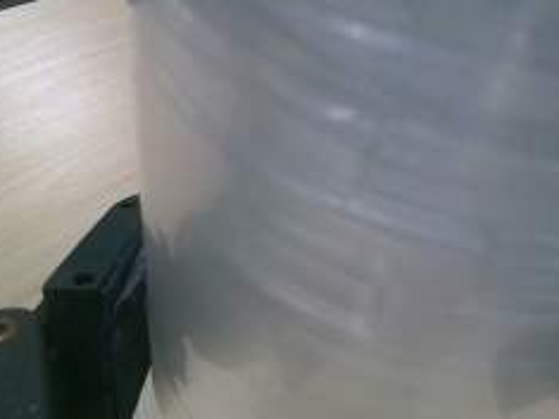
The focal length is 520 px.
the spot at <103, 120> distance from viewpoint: 12 in
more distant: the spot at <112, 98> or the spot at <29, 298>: The spot at <112, 98>
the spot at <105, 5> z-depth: 15 in
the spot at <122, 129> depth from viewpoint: 11 in
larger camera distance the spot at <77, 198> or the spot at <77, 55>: The spot at <77, 55>
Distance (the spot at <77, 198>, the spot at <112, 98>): 3 in
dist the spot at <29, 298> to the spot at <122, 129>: 4 in
